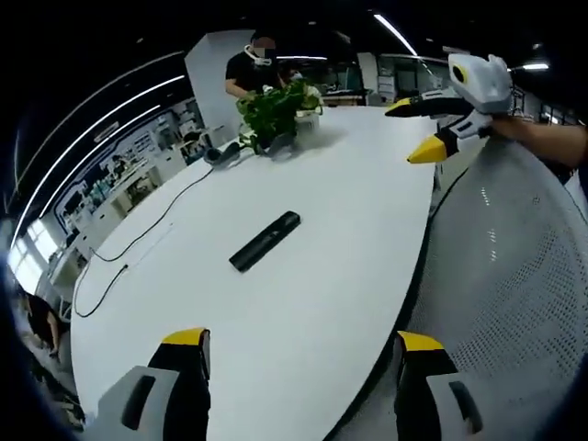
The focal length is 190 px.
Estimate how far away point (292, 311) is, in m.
0.240
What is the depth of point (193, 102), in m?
3.714
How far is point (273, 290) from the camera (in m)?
0.268
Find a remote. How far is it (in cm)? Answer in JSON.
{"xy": [265, 241], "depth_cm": 32.5}
